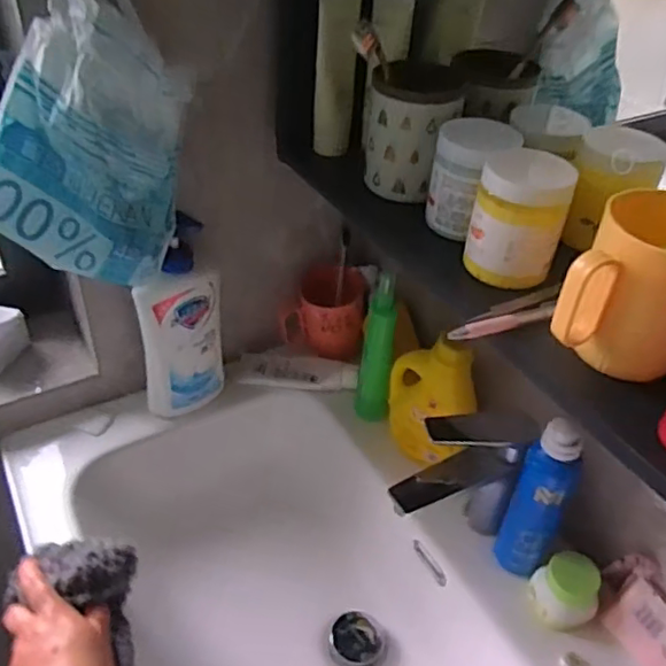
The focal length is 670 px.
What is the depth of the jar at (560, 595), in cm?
65.1
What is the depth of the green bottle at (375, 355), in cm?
77.6
